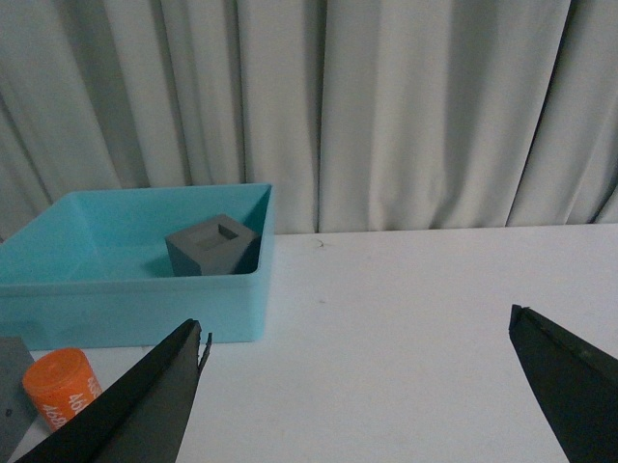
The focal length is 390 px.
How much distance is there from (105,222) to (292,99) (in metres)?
0.352

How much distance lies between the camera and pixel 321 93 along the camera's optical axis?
533 mm

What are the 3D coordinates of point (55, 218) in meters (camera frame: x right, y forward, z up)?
(-0.363, 0.545, 0.025)

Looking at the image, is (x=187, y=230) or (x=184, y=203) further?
(x=184, y=203)

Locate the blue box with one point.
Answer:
(136, 299)

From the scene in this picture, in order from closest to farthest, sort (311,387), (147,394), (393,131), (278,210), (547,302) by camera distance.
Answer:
(147,394) → (311,387) → (547,302) → (393,131) → (278,210)

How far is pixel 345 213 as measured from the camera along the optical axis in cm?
63.2

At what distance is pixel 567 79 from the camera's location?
1.626 ft

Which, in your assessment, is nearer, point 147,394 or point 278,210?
point 147,394

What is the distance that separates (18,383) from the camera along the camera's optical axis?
1.156 ft

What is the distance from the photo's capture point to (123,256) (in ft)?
1.984

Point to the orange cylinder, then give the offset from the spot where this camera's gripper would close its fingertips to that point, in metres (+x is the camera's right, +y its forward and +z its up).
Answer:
(63, 386), offset (-0.205, 0.205, -0.098)

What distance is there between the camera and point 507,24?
1.520 ft

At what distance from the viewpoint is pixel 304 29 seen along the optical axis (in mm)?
484

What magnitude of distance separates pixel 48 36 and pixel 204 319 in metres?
0.404

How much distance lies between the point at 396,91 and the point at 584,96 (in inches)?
9.78

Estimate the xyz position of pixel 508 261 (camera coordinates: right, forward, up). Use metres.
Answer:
(0.294, 0.566, -0.038)

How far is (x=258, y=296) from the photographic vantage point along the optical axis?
0.413 metres

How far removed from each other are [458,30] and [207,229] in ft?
1.354
